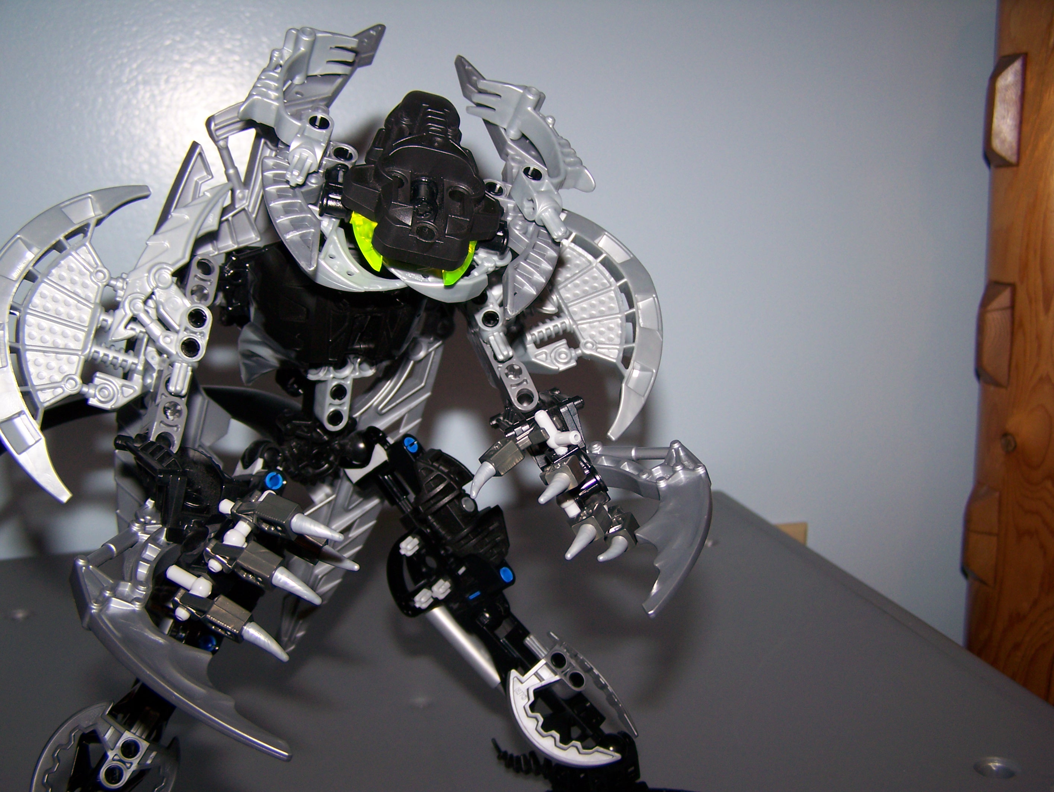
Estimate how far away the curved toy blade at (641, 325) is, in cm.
33.4
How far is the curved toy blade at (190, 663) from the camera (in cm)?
25.6
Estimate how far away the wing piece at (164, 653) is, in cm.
25.6
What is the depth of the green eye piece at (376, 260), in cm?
29.1
